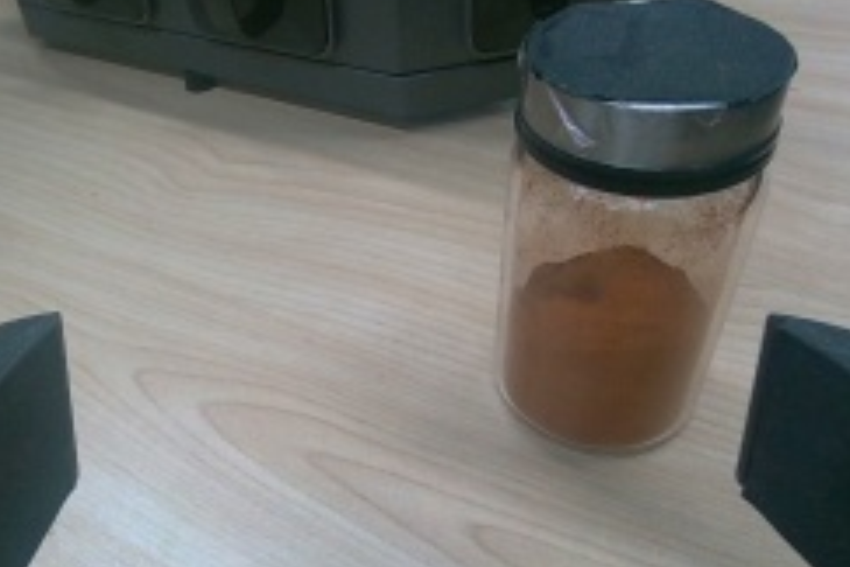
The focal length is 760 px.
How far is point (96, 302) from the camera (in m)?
0.294
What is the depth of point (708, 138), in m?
0.160
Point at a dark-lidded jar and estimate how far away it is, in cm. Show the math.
Location: (655, 75)
Endpoints: (512, 189), (746, 248)
Span in pixels = √((746 - 512)² + (248 - 189)²) = 241 px
Real span ≈ 5.8 cm
Depth = focal length · real span / span in pixels = 760 · 5.8 / 241 = 18.3 cm
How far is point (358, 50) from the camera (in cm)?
36.1
